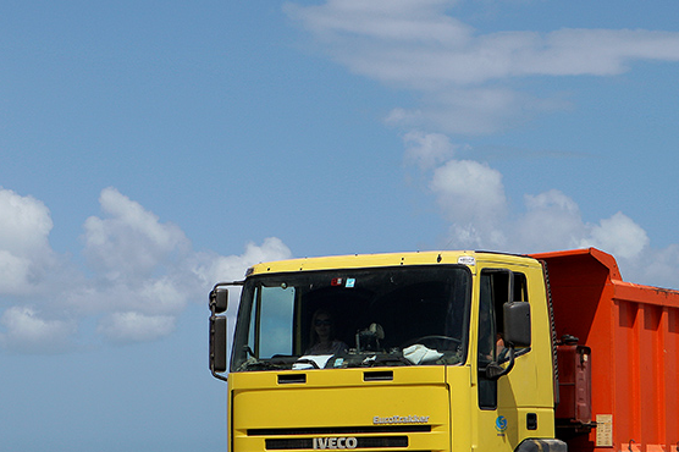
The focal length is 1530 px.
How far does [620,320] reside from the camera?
15.8 m

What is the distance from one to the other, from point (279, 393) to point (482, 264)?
223cm

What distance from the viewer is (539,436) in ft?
47.7

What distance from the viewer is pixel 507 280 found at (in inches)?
563

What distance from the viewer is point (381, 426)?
539 inches

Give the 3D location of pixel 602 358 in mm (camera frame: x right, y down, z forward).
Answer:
(2691, 1355, 15459)

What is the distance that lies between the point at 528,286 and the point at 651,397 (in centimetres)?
258

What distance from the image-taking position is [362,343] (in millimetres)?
14051

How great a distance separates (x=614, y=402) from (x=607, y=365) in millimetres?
390

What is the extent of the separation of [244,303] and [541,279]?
9.53 feet

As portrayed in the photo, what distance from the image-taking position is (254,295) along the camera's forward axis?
14.6 metres

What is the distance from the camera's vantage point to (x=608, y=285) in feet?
51.0

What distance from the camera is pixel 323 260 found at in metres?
14.7

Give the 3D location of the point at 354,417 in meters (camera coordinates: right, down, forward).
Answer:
(0.14, 1.73, 13.78)

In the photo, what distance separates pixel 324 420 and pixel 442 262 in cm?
181

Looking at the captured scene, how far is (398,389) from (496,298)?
1310mm

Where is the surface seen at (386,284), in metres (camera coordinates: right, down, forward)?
(0.44, 0.54, 14.23)

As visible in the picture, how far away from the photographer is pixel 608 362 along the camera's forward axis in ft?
50.7
